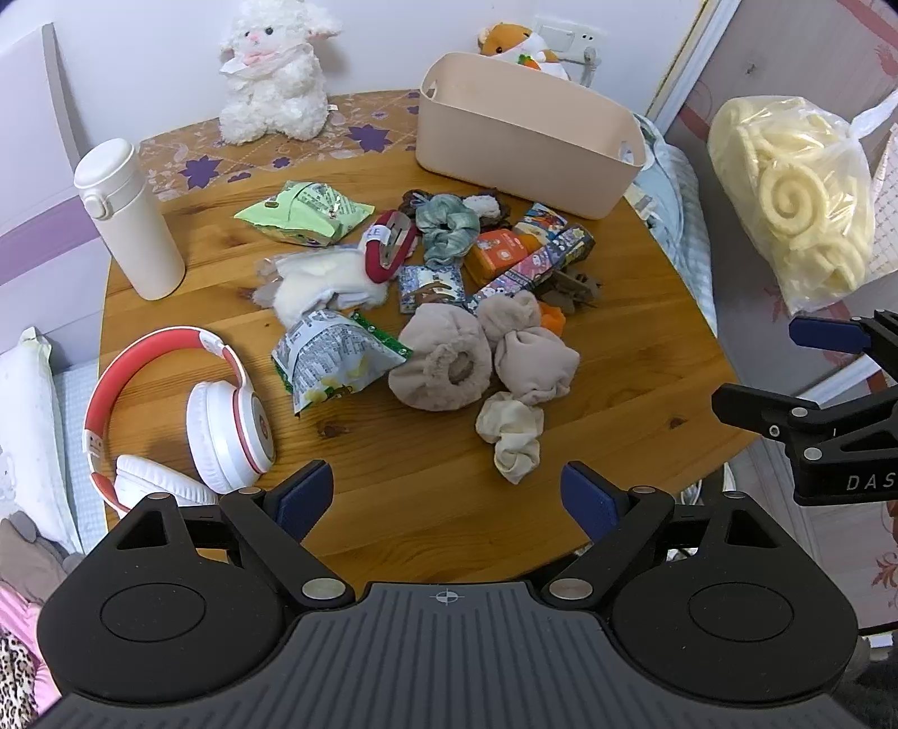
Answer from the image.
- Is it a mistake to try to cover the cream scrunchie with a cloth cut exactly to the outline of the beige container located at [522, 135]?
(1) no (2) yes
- 1
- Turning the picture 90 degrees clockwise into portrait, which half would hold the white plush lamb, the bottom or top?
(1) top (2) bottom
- 1
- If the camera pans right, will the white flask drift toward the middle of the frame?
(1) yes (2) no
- 2
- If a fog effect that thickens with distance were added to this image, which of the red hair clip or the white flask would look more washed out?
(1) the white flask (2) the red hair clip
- 2
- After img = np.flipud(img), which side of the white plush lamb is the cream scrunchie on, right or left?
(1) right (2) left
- 1
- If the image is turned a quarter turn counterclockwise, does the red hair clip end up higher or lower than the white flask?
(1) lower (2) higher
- 2
